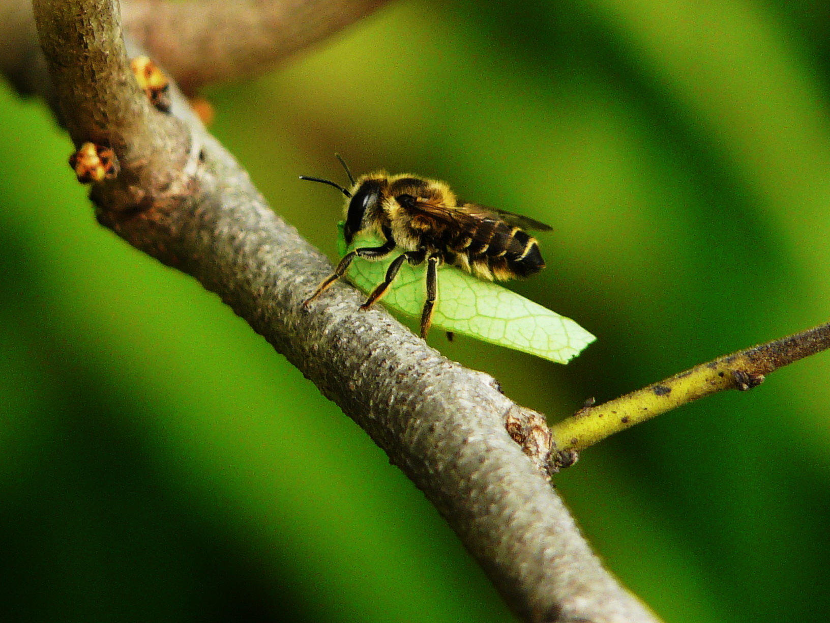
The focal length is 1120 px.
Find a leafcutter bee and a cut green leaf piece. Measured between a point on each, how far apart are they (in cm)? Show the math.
Leafcutter bee: pixel (432, 234), depth: about 6.4 cm
Cut green leaf piece: pixel (472, 307), depth: about 5.4 cm
Gap across the image: about 0.5 cm
Depth gap = 6.4 - 5.4 = 1.0 cm
Straight-line distance = sqrt(gap across the image^2 + depth gap^2) = sqrt(0.5^2 + 1.0^2) = 1.1 cm
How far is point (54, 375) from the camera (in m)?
0.07
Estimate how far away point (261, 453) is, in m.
0.07
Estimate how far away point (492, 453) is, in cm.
4.1
